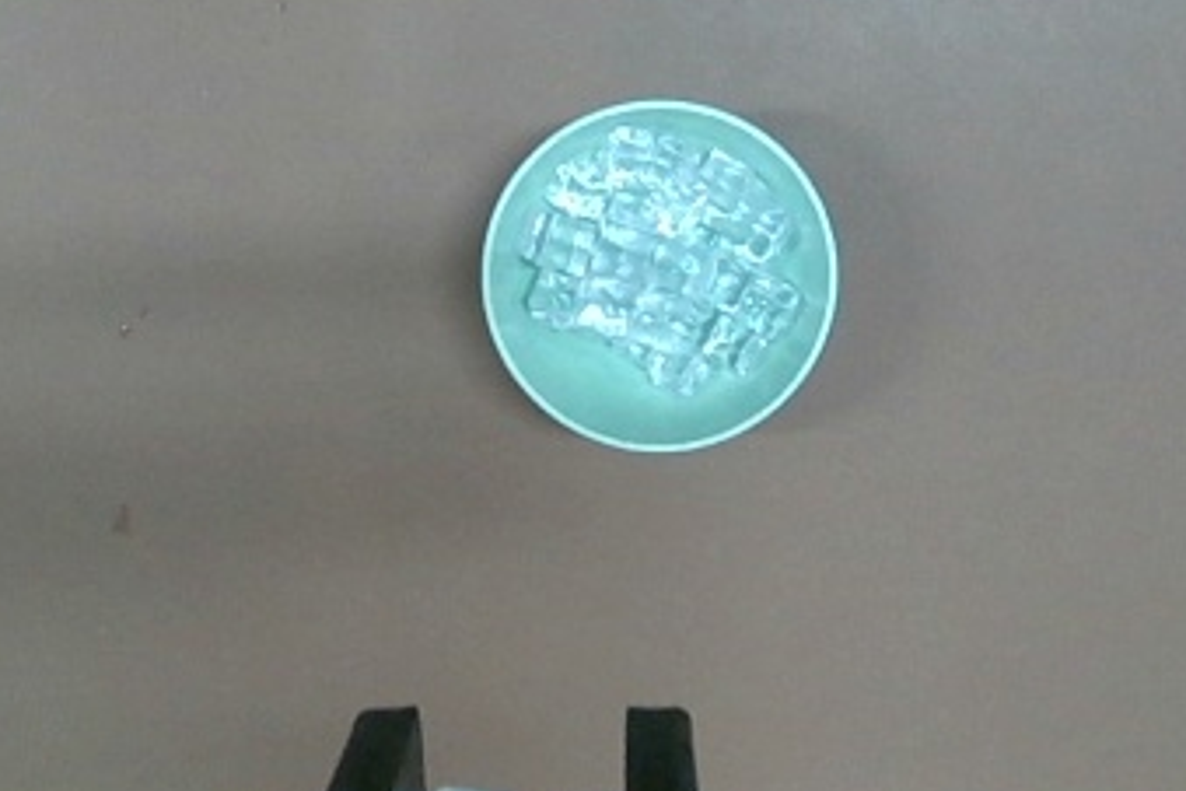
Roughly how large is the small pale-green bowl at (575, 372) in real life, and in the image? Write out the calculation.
Physical size ≈ 13.7 cm
Edges: (484, 274), (837, 274)
Size in pixels = 837 - 484 = 353 px
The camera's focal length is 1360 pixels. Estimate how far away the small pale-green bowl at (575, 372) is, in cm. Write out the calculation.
Distance from the camera = focal length × physical size / size in pixels = 1360 × 13.7 / 353 = 52.8 cm
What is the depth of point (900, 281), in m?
0.562
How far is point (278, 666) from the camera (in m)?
0.599
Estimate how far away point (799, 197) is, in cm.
52.0
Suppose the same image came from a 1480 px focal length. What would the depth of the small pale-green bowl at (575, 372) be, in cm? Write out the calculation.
Distance from the camera = focal length × physical size / size in pixels = 1480 × 13.7 / 353 = 57.4 cm
